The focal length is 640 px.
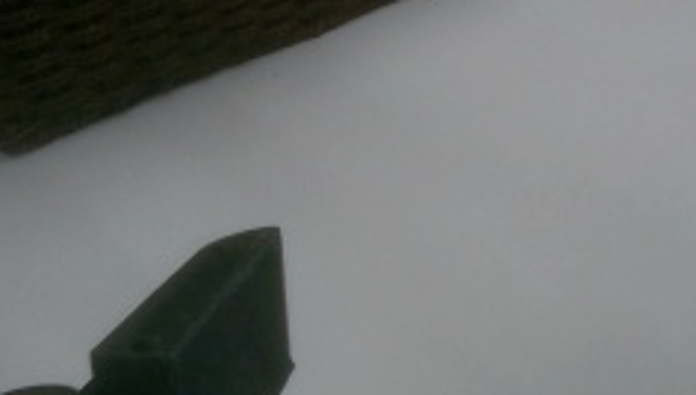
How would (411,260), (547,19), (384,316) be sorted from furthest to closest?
1. (547,19)
2. (411,260)
3. (384,316)

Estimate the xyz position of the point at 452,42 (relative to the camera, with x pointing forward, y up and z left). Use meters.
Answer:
(0.401, 0.097, -0.066)

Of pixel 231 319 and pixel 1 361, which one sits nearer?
pixel 231 319

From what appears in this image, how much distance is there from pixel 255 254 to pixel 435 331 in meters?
0.154

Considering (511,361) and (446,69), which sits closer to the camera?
(511,361)

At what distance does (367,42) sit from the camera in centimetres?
41.2

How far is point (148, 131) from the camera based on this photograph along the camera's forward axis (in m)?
0.361

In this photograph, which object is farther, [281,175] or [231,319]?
[281,175]

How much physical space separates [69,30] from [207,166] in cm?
9.5

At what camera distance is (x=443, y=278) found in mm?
253

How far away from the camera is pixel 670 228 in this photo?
25.5cm

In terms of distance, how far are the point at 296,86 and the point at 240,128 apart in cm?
4.6

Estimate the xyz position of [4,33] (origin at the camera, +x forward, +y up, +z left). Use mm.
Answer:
(328, 75, 156)

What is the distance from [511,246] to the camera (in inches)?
10.28

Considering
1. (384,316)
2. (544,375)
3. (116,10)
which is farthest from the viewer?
(116,10)

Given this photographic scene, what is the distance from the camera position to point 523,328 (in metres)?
0.229

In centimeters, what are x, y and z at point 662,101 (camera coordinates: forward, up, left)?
(32.7, 5.2, -16.9)

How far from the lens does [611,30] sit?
1.281 feet

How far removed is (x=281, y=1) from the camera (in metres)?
0.402

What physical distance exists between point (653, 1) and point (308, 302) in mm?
329

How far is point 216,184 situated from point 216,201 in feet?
0.044

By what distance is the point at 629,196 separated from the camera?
0.275m

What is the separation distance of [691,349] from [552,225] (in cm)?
7.9
